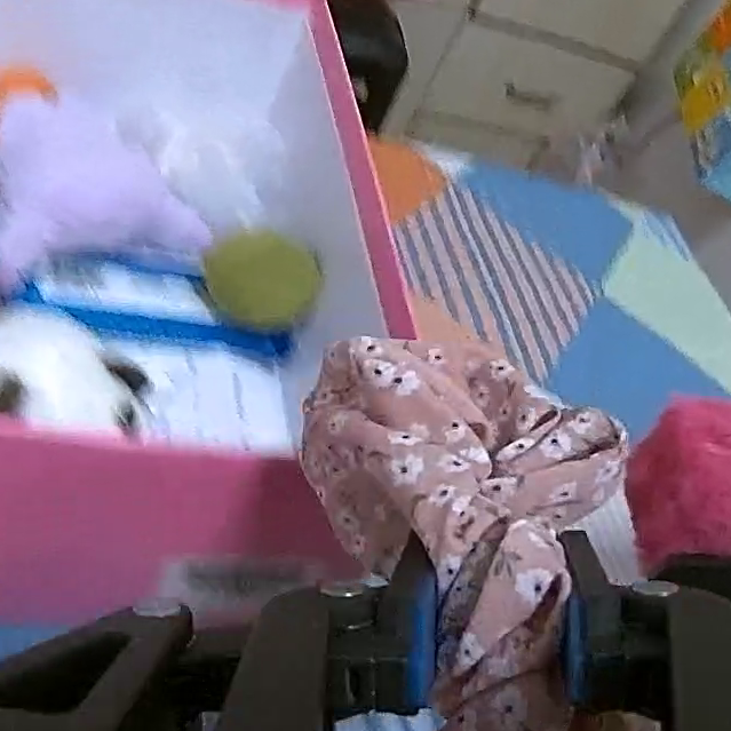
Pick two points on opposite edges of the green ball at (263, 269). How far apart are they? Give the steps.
Actual size ~ 4.1 cm
Edge pixels: (245, 327), (276, 232)
Apparent size = sqrt((276 - 245)**2 + (327 - 232)**2) = 100 px
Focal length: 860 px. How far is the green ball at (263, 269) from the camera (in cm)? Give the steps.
Distance = focal length * actual size / apparent size = 860 * 4.1 / 100 = 35.3 cm
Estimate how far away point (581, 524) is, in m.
0.154
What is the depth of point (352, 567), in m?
0.256
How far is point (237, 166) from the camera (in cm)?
38.8
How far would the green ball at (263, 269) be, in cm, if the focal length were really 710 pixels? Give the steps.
Distance = focal length * actual size / apparent size = 710 * 4.1 / 100 = 29.1 cm
